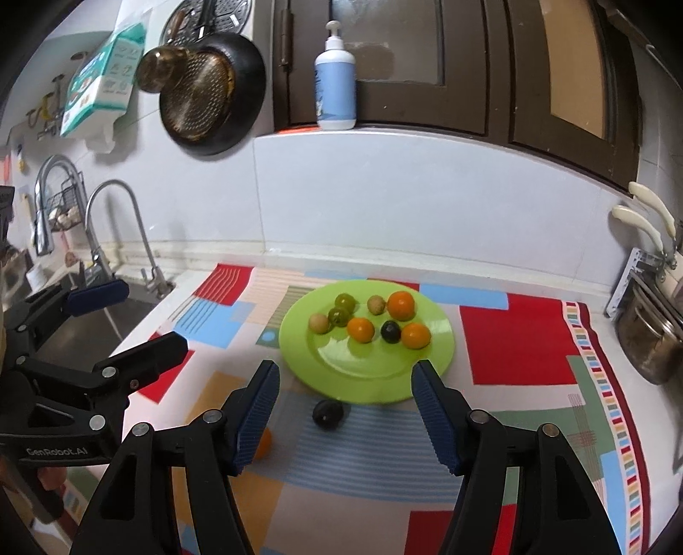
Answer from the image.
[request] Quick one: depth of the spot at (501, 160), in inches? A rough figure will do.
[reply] Approximately 12 in
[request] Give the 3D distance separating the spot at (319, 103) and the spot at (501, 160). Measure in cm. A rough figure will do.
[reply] Approximately 28 cm
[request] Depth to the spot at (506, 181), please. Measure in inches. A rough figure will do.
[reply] Approximately 12 in
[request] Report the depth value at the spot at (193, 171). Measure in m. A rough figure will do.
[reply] Approximately 0.39 m
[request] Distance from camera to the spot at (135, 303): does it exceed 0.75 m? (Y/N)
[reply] N
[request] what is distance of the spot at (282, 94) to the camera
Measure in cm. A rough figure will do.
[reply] Approximately 35 cm
